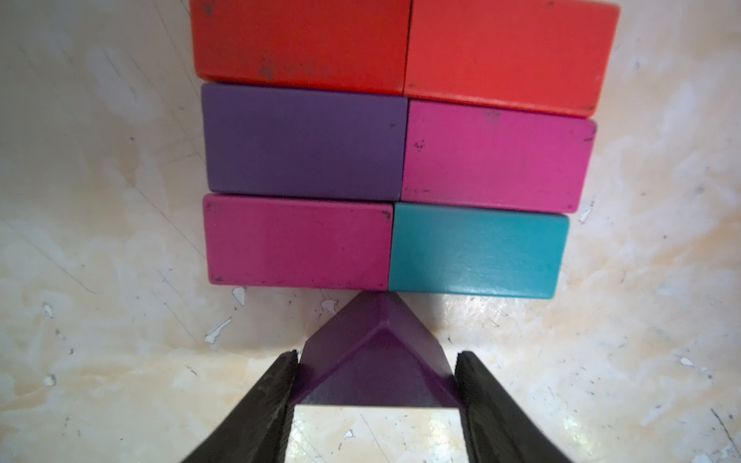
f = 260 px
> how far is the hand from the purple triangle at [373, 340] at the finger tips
approximately 2.7 centimeters
